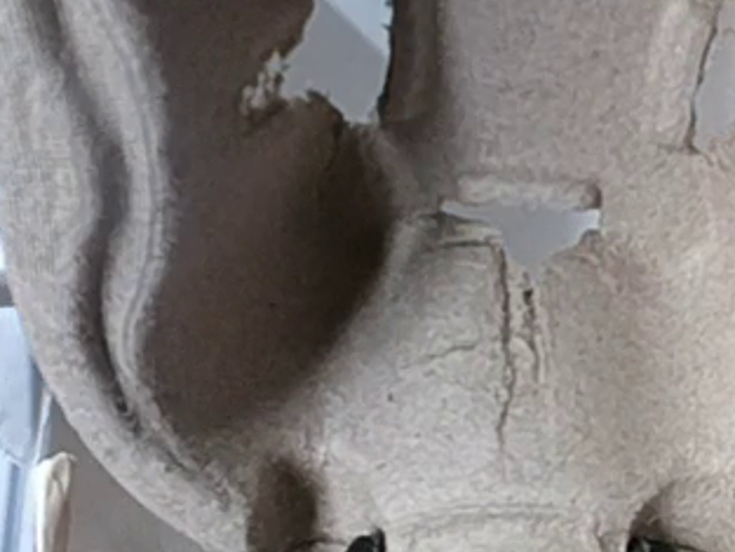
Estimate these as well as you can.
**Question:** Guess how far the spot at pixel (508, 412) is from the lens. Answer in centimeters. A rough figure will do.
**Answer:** 9

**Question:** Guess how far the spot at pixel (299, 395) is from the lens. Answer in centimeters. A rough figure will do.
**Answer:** 9

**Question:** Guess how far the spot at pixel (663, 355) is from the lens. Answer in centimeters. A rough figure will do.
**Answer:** 9

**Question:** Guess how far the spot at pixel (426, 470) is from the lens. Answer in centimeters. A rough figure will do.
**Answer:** 9

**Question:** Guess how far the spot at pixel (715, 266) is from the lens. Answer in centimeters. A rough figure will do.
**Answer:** 9

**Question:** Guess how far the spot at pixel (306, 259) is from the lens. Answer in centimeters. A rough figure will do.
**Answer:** 9

